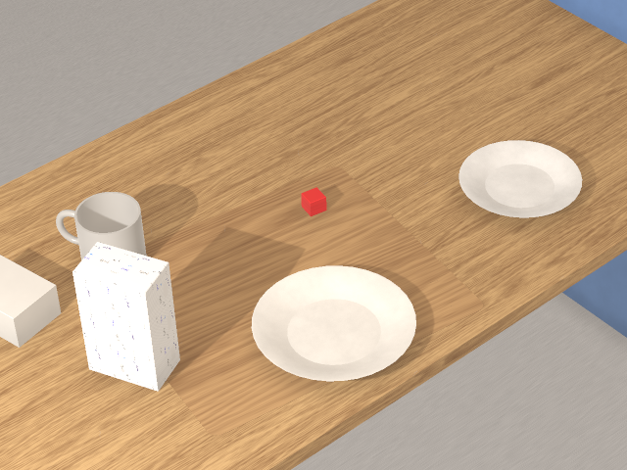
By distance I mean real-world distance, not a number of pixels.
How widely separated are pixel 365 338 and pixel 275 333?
11.8 cm

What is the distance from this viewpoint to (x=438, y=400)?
2.833 m

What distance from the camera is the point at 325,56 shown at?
8.474 feet

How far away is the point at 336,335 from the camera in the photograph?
2.097 metres

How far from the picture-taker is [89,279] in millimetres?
1950

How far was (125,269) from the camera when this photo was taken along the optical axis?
1954 millimetres

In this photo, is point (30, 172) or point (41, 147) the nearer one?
point (30, 172)

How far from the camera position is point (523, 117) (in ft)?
8.030

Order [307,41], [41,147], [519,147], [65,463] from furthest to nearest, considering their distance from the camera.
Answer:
[41,147], [307,41], [519,147], [65,463]

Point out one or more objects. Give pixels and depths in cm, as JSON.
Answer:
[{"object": "mug", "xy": [106, 220], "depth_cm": 223.5}, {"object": "box", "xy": [127, 315], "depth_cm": 196.3}]

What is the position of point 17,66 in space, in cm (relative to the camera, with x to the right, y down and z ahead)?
(-67.3, -38.4, 364.2)

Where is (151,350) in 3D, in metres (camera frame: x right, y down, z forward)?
(-0.201, 0.143, 1.987)

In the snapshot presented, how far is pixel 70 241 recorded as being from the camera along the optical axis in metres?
2.227

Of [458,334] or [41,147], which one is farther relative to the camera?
[41,147]

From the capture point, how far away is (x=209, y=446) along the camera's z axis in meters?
1.965

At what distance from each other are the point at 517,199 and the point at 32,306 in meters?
0.705

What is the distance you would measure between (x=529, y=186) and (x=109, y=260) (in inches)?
26.39

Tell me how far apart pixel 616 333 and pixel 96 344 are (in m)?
1.242
